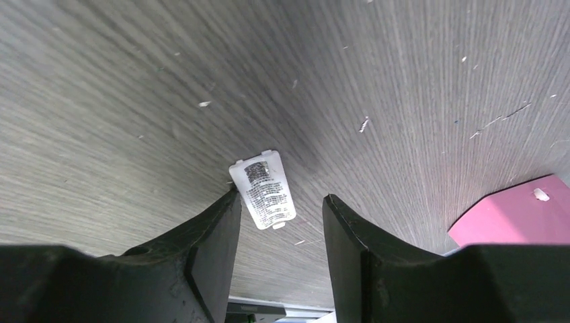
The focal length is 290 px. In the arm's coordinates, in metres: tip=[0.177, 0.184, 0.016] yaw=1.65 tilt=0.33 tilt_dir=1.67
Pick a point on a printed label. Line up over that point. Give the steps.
Printed label: at (263, 188)
Spot straight below the gripper: (277, 186)
Offset right in the picture ≈ -0.008 m
Offset up in the picture ≈ 0.002 m
Picture right, in the arm's axes = (cos(yaw), sin(yaw)) = (cos(1.65), sin(1.65)) = (-0.079, 0.997)
Picture up, in the arm's axes = (-sin(yaw), cos(yaw)) = (-0.997, -0.079)
Move = offset right * picture right + offset up * picture up = -0.008 * (-0.079, 0.997) + 0.002 * (-0.997, -0.079) = (-0.001, -0.008) m
Target = tip + move = (0.177, 0.184) + (-0.001, -0.008) = (0.176, 0.176) m
Length of the move = sqrt((-0.001)^2 + (-0.008)^2) = 0.008 m
Lined up before the move (within 0.02 m)? 0.008 < 0.02, so yes
